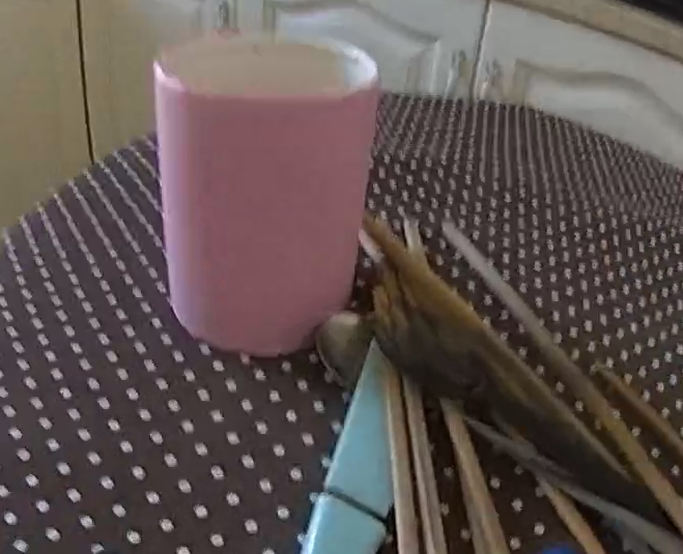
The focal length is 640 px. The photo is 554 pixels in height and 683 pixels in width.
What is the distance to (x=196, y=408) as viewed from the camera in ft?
0.767

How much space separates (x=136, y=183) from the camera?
1.221 feet

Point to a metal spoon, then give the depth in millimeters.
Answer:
[344,342], 254 millimeters

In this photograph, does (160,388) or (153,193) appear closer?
(160,388)

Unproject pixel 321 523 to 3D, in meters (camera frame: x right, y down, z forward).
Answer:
(-0.006, 0.074, 0.184)

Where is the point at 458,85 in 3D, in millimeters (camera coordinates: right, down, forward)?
(161, -271, 857)

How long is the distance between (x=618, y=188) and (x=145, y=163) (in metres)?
0.328

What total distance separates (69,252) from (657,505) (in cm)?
29.4

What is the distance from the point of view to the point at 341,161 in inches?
8.87

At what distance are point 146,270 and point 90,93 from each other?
1109mm

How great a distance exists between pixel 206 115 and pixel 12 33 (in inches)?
42.20

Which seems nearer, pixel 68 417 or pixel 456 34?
pixel 68 417

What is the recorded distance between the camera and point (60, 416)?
222mm

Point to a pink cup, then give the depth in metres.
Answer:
(263, 195), 0.221 metres

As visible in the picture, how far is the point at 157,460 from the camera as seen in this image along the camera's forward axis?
0.211 m

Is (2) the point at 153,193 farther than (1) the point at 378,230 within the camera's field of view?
Yes

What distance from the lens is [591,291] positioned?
326 millimetres

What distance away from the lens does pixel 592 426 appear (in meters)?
0.242

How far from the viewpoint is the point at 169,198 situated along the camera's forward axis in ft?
0.785

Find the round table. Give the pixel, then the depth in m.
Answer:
(80,423), 0.221 m
